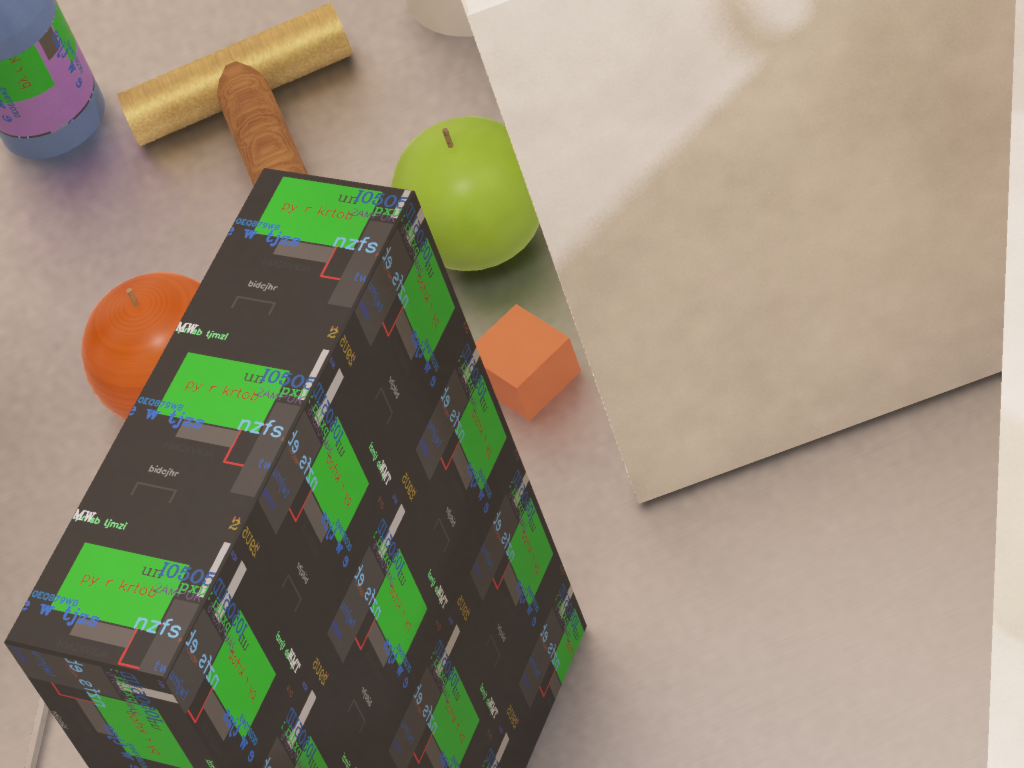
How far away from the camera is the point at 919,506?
1.186 m

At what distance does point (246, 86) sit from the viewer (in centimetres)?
138.7

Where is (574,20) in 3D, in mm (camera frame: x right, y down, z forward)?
(21, -123, 1011)

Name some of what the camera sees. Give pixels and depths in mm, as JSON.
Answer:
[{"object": "block", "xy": [526, 361], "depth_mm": 1249}]

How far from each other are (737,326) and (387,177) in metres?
0.269

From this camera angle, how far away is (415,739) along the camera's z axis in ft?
3.464

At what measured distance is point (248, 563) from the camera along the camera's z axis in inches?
36.29

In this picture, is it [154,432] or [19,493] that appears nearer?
[154,432]

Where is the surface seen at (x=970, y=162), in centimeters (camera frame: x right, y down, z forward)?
(17.2, -8.3, 111.5)

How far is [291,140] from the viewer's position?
4.497 feet

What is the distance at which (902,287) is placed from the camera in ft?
3.800

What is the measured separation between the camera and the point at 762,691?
3.775ft

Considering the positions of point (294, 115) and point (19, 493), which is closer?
point (19, 493)

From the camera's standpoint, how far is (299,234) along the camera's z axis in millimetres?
983

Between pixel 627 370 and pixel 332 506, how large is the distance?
0.709 feet

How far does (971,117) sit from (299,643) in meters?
0.328

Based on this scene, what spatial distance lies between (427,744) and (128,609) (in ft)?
0.632

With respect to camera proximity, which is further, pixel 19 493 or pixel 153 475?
pixel 19 493
